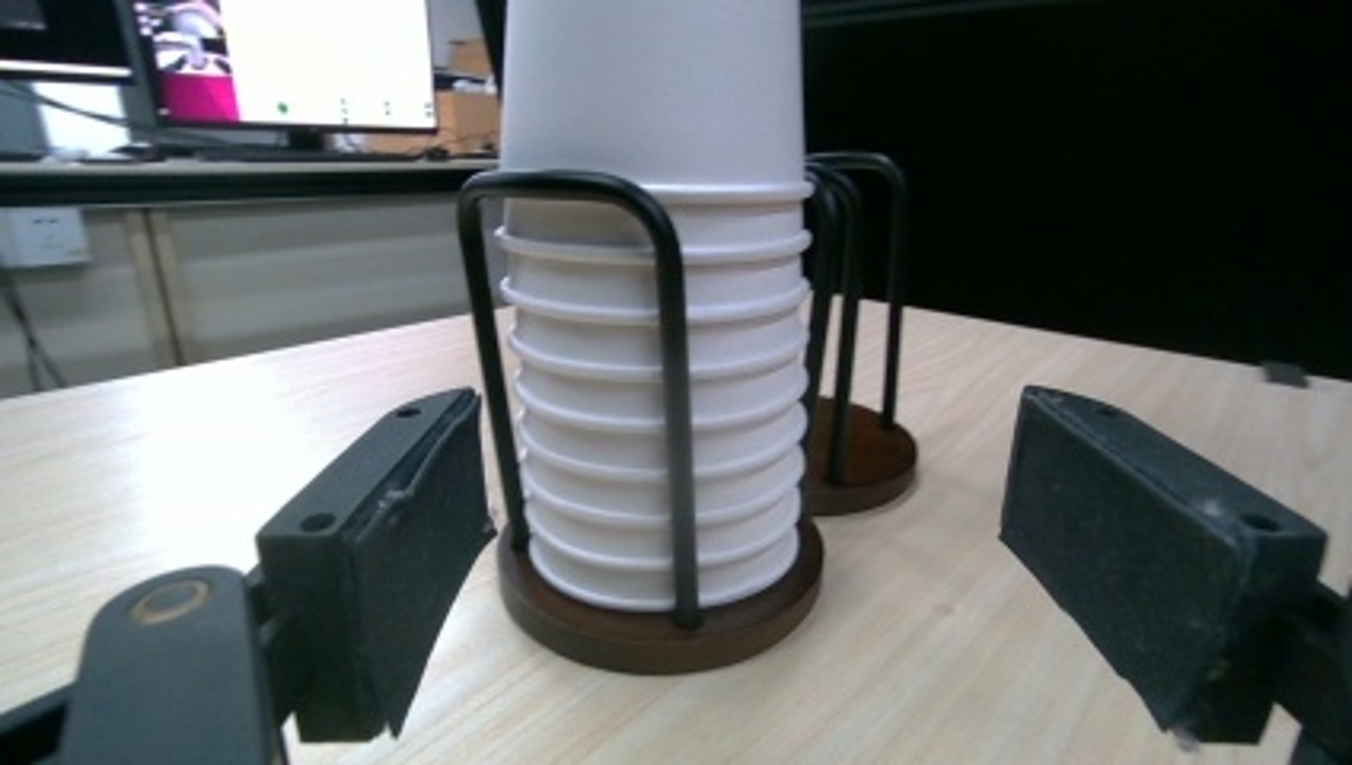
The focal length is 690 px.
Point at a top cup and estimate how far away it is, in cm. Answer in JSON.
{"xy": [648, 87], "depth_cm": 15.1}
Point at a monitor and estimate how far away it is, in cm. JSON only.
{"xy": [307, 68], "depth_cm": 145.8}
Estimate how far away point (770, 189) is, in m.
0.16
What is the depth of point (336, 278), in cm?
144.1
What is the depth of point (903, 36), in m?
0.80
